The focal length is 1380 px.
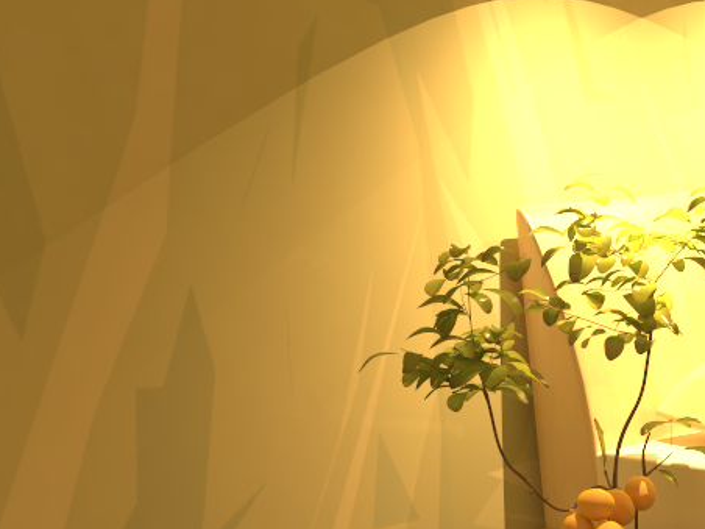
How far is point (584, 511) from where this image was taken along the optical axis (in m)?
2.46

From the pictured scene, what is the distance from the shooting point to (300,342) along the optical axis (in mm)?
2736

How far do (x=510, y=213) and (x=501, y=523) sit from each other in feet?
2.17

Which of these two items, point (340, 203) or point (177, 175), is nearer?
point (177, 175)

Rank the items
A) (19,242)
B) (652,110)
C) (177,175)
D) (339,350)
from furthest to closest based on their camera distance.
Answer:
(652,110) → (339,350) → (177,175) → (19,242)

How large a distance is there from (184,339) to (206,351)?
0.05 meters

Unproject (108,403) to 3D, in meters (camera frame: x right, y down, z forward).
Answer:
(-0.44, 0.25, 2.49)

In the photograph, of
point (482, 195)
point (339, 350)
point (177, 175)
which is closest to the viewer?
point (177, 175)

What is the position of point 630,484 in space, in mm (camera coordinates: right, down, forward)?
(491, 388, 2545)

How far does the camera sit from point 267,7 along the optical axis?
8.90 feet

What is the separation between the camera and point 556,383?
2.97 metres

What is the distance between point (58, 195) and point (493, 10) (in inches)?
44.3

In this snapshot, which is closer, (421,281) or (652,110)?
(421,281)

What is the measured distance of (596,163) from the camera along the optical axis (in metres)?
3.22

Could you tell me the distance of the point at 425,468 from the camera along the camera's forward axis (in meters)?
2.90

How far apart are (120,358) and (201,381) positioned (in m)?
0.18

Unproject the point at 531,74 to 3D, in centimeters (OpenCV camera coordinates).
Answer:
(40, -43, 311)

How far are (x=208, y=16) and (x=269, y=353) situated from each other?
662mm

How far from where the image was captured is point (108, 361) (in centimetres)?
250

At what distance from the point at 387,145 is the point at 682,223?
78 cm

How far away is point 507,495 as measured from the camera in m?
3.03

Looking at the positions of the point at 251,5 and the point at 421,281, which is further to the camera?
the point at 421,281

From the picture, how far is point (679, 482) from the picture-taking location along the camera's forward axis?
2711mm
